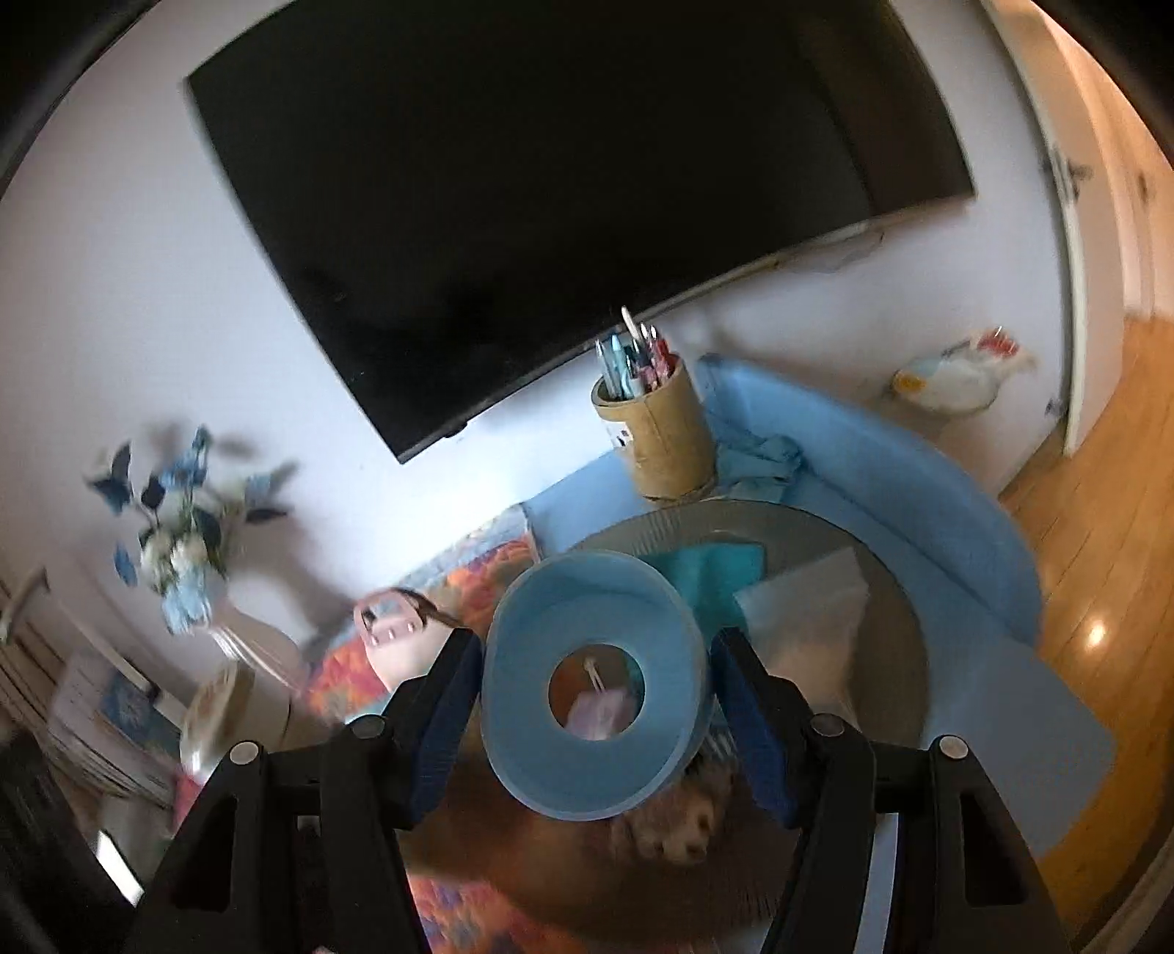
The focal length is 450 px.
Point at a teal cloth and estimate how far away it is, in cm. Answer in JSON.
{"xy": [706, 574], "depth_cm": 29.5}
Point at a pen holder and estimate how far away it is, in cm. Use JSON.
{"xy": [662, 439], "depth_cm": 39.3}
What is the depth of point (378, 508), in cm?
52.8
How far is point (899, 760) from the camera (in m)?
0.062
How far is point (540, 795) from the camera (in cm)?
9.6
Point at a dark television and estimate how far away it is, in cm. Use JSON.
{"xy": [458, 183], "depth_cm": 29.7}
